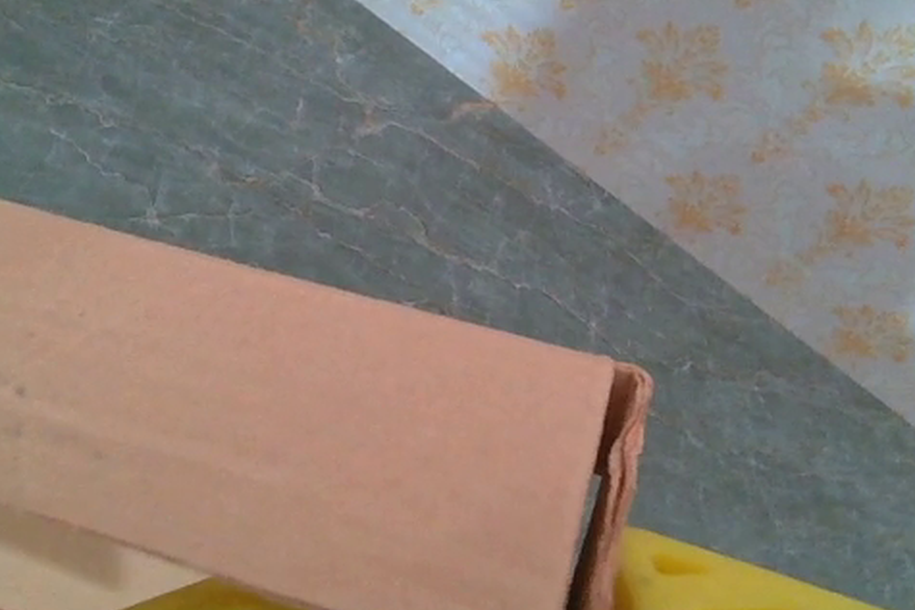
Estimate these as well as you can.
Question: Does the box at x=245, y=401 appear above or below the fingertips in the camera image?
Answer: In the camera image, the box at x=245, y=401 is above the fingertips.

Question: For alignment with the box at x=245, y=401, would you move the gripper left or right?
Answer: For the box at x=245, y=401, it's left.

